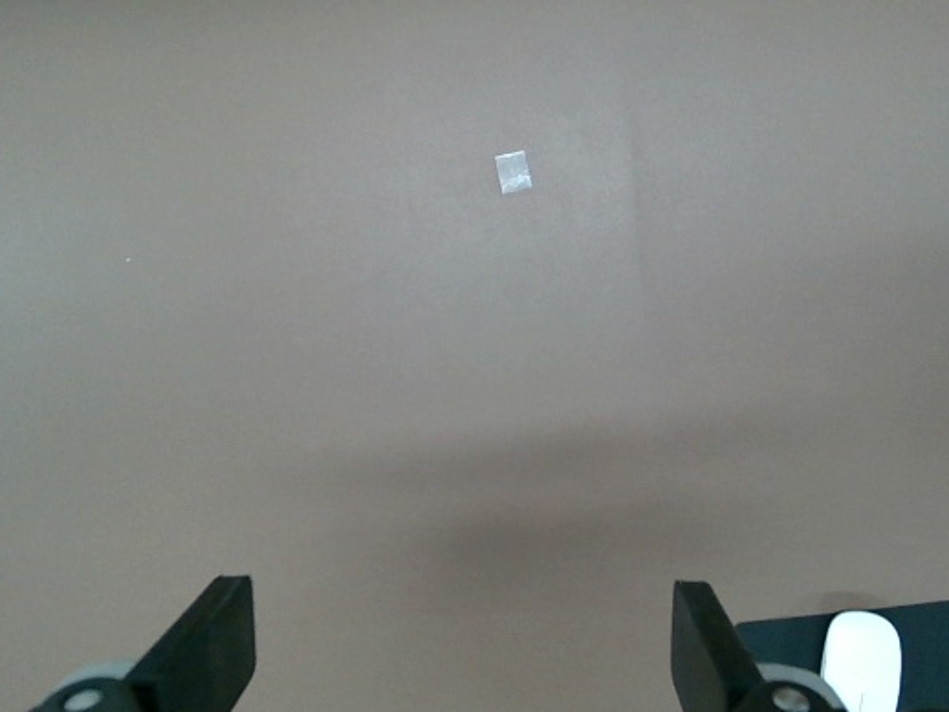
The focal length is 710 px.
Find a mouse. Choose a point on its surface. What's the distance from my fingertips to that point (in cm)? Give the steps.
Where the fingertips would meet: pixel (465, 596), depth ≈ 16.4 cm
Mouse: pixel (861, 667), depth ≈ 54.5 cm
Ahead = object depth − fingertip depth = 54.5 − 16.4 = 38.1 cm
Right of the fingertips ≈ 28.3 cm
Down from the fingertips ≈ 20.0 cm
Distance = √(ahead² + right² + down²) = √(38.1² + 28.3² + 20.0²) = 51.5 cm
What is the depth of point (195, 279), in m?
0.574
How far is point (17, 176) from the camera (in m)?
0.577
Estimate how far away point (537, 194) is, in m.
0.556
